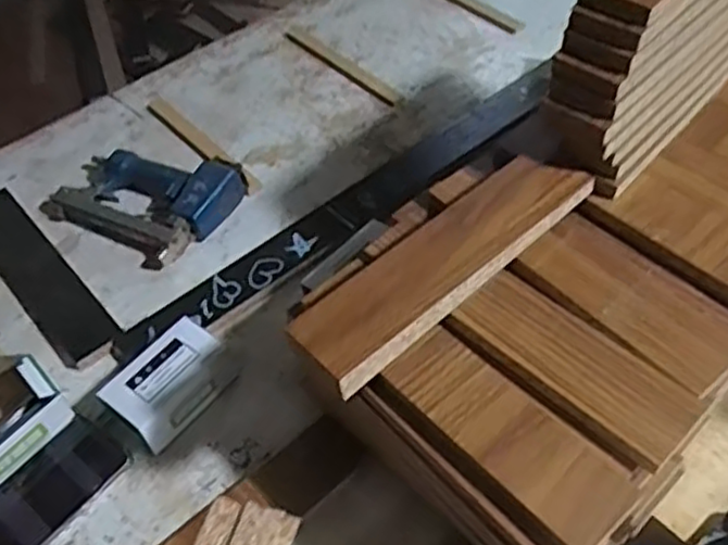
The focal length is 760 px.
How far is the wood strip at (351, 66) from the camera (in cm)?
105.6
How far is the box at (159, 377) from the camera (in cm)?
70.9
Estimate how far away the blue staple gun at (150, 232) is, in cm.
88.0
